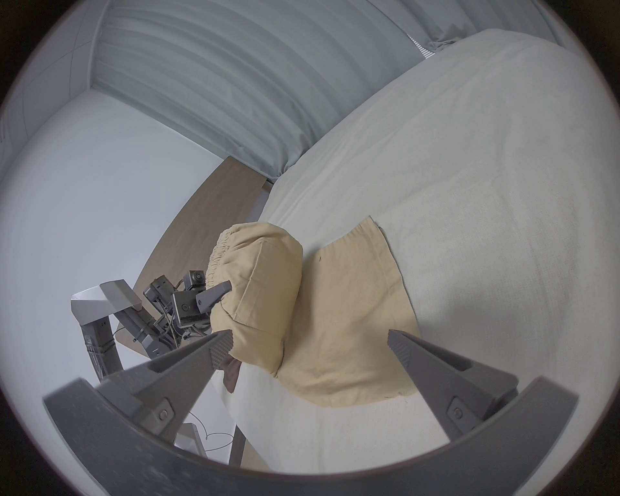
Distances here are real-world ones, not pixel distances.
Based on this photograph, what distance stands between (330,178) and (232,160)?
3.683 feet

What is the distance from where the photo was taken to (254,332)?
0.20 metres

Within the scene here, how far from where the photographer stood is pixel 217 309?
0.655 feet

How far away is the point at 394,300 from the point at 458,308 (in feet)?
0.25

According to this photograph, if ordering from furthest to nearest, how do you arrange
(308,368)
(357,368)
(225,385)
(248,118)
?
(248,118), (225,385), (308,368), (357,368)

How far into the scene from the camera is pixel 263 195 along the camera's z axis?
1345 millimetres

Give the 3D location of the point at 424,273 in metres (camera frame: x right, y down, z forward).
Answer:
(0.137, 0.030, 0.175)

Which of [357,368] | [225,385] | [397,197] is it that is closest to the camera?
[357,368]

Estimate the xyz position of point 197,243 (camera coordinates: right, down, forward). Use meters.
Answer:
(-0.672, -0.033, 0.896)

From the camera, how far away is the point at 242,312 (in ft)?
0.64

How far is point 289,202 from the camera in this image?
74.7cm

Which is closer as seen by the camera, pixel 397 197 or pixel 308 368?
pixel 308 368

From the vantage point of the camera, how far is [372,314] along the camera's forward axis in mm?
206

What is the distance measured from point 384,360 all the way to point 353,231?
0.660ft

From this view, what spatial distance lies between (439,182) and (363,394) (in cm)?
30.3

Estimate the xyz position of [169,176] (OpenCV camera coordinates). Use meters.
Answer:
(-0.994, -0.515, 0.919)

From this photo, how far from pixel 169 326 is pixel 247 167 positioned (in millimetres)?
1377

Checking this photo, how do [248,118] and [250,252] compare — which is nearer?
[250,252]

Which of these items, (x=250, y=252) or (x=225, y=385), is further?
(x=225, y=385)

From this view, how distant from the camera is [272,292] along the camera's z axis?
0.766 feet

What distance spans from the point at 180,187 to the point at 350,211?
1.22 m

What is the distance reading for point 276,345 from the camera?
0.24 meters

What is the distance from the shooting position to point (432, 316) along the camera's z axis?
0.479 feet
